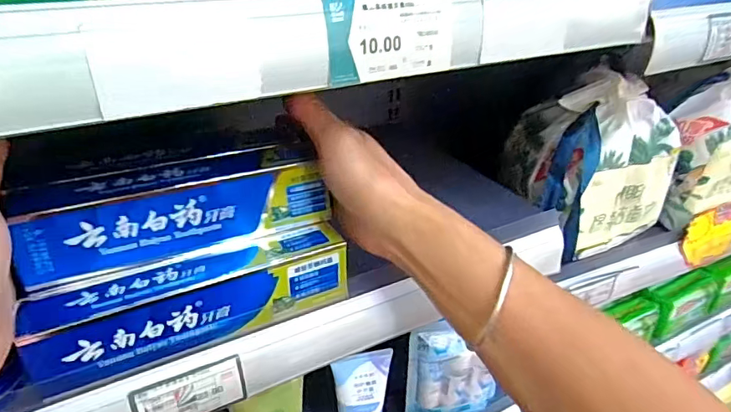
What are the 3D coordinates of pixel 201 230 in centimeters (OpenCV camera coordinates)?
(-10.1, 1.5, 30.6)

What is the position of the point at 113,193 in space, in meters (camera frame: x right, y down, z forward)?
(-0.144, -0.007, 0.285)

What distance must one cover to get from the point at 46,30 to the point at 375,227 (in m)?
0.186

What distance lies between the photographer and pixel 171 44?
0.645 feet

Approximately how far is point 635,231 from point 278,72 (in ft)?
1.499

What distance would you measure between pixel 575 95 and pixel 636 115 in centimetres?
5.5

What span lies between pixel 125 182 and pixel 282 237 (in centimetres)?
9.9

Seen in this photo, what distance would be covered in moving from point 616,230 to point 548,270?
12.7 cm

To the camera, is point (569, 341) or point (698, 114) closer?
point (569, 341)

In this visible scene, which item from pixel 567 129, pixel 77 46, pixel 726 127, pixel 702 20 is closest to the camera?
pixel 77 46

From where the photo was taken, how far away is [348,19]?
22.4 cm

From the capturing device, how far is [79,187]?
287 millimetres

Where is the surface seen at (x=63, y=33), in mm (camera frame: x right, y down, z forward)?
(-108, -61, 177)

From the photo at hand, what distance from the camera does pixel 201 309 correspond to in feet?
0.948

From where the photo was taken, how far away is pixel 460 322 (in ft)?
0.950

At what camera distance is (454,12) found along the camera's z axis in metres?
0.250

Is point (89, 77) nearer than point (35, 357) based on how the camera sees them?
Yes

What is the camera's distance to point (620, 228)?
512 millimetres

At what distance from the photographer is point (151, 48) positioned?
0.634ft

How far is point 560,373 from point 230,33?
231 mm

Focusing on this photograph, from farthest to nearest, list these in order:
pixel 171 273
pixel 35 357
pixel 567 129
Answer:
pixel 567 129
pixel 171 273
pixel 35 357

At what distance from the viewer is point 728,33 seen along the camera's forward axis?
380 mm

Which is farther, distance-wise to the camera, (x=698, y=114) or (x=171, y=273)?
(x=698, y=114)
